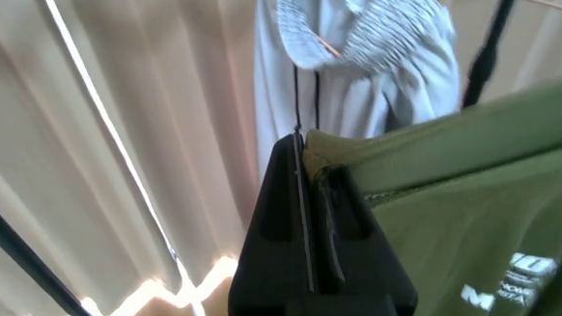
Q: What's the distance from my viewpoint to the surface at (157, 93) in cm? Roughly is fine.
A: 64 centimeters
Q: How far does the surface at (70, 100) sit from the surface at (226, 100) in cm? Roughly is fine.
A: 30 centimeters
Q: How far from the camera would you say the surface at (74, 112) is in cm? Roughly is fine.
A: 61 centimeters
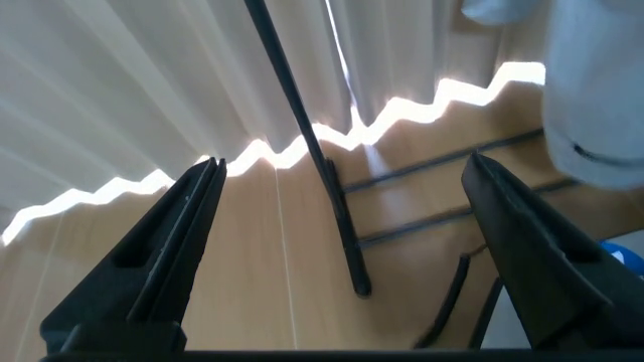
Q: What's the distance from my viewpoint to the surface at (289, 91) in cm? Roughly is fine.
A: 50 centimeters
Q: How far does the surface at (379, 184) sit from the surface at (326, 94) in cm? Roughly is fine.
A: 29 centimeters
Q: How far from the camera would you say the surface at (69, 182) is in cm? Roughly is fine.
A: 94 centimeters
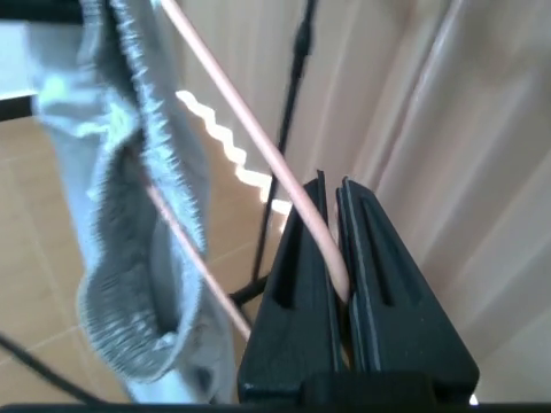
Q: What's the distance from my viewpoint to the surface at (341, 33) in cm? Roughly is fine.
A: 81 centimeters
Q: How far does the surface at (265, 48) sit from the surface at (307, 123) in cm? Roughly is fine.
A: 24 centimeters
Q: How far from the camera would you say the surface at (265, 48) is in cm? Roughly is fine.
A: 102 centimeters
